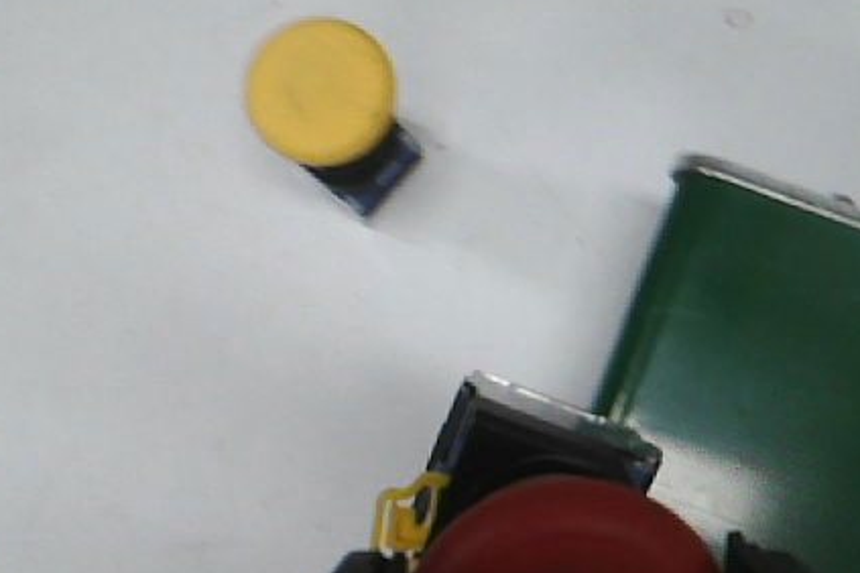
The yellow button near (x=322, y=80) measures 3.7 cm across.
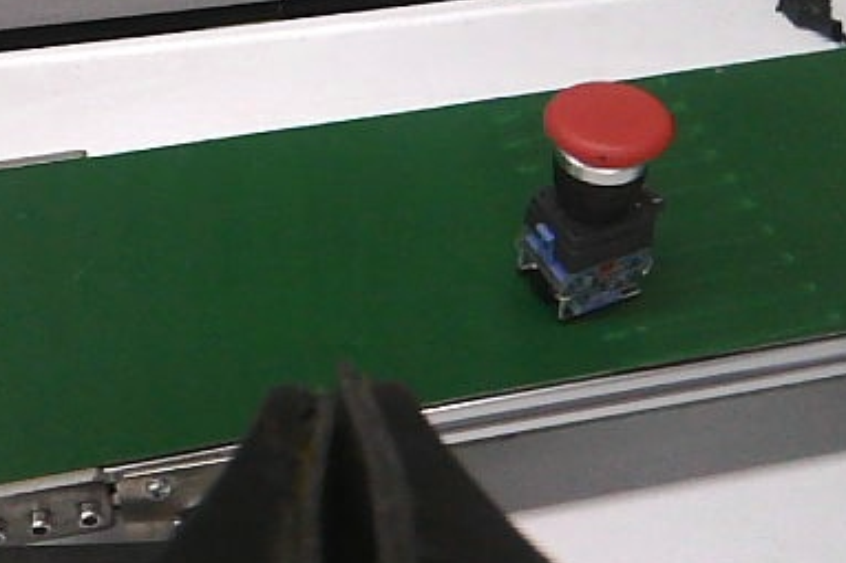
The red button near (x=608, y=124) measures 3.9 cm across.
